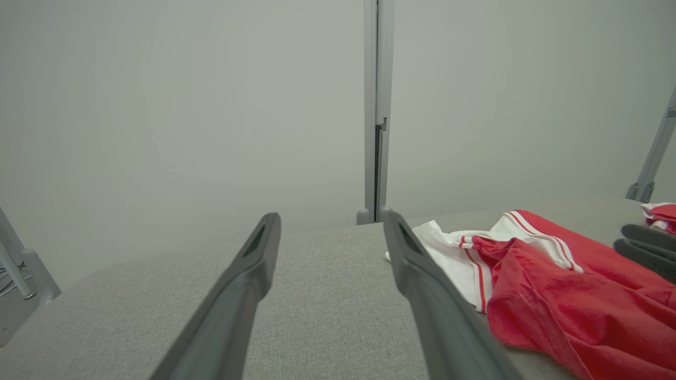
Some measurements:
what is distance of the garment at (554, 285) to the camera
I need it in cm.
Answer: The garment at (554, 285) sits about 21.8 cm away.
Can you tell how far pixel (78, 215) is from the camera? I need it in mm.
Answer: I'd say 643 mm.
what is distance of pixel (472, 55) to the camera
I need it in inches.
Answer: It's 25.1 in away.
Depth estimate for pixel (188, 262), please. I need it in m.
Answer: 0.380 m from the camera.
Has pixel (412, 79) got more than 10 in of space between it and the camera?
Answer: Yes.
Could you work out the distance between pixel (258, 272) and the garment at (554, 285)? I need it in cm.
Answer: My estimate is 25.9 cm.
